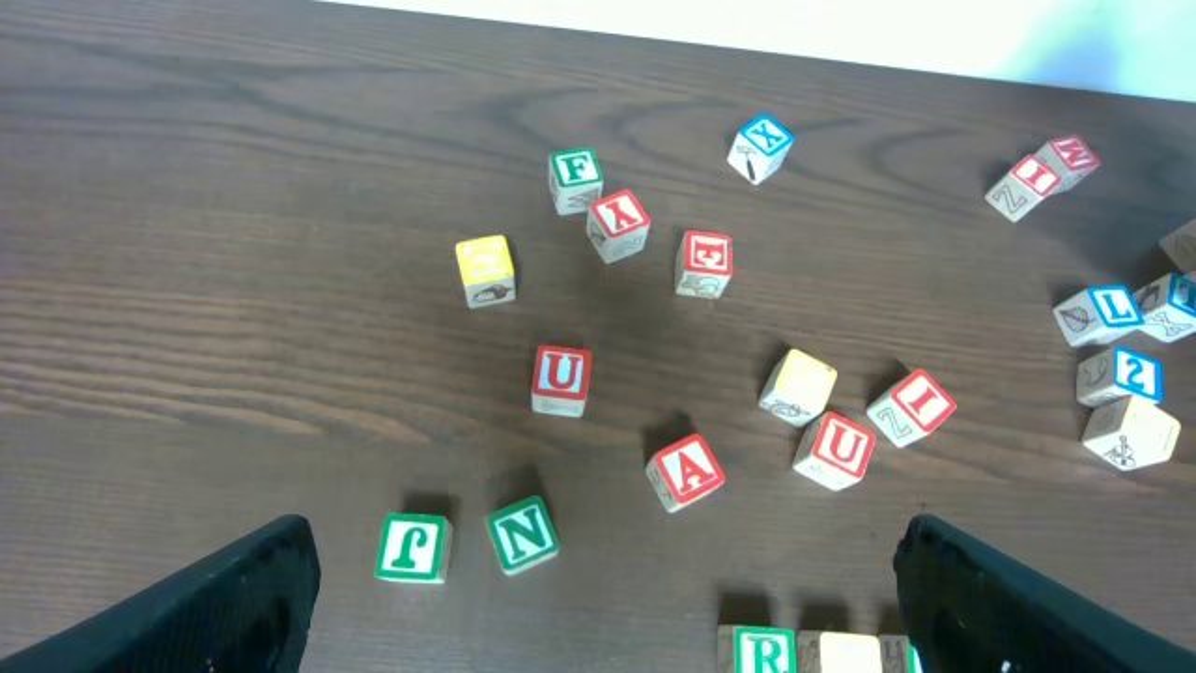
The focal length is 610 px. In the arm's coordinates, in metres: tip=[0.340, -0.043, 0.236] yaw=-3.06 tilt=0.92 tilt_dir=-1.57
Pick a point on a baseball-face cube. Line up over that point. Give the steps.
Baseball-face cube: pixel (617, 223)
Spot straight below the gripper: (546, 611)
Offset right in the picture ≈ 0.032 m
Offset up in the picture ≈ 0.221 m
Picture right, in the arm's axes = (cos(yaw), sin(yaw)) = (cos(-3.06), sin(-3.06)) = (-0.997, -0.082)
Picture up, in the arm's axes = (-sin(yaw), cos(yaw)) = (0.082, -0.997)
Move = offset right × picture right + offset up × picture up = 0.032 × (-0.997, -0.082) + 0.221 × (0.082, -0.997) = (-0.014, -0.223) m
New position = tip + move = (0.340, -0.043) + (-0.014, -0.223) = (0.326, -0.266) m
Distance to move = √((-0.014)² + (-0.223)²) = 0.223 m
Lined up to begin with (within 0.02 m)? 0.223 ≥ 0.02, so no
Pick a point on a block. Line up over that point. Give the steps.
Block: pixel (686, 477)
Spot straight below the gripper: (546, 611)
Offset right in the picture ≈ 0.069 m
Offset up in the picture ≈ 0.065 m
Picture right, in the arm's axes = (cos(yaw), sin(yaw)) = (cos(-3.06), sin(-3.06)) = (-0.997, -0.082)
Picture up, in the arm's axes = (-sin(yaw), cos(yaw)) = (0.082, -0.997)
Move = offset right × picture right + offset up × picture up = 0.069 × (-0.997, -0.082) + 0.065 × (0.082, -0.997) = (-0.063, -0.070) m
New position = tip + move = (0.340, -0.043) + (-0.063, -0.070) = (0.277, -0.113) m
Distance to move = √((-0.063)² + (-0.070)²) = 0.094 m
Lined up to begin with (within 0.02 m)? 0.094 ≥ 0.02, so no
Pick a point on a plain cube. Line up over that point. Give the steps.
Plain cube: pixel (1131, 432)
Spot straight below the gripper: (546, 611)
Offset right in the picture ≈ 0.337 m
Offset up in the picture ≈ 0.099 m
Picture right, in the arm's axes = (cos(yaw), sin(yaw)) = (cos(-3.06), sin(-3.06)) = (-0.997, -0.082)
Picture up, in the arm's axes = (-sin(yaw), cos(yaw)) = (0.082, -0.997)
Move = offset right × picture right + offset up × picture up = 0.337 × (-0.997, -0.082) + 0.099 × (0.082, -0.997) = (-0.328, -0.126) m
New position = tip + move = (0.340, -0.043) + (-0.328, -0.126) = (0.012, -0.169) m
Distance to move = √((-0.328)² + (-0.126)²) = 0.351 m
Lined up to begin with (within 0.02 m)? 0.351 ≥ 0.02, so no
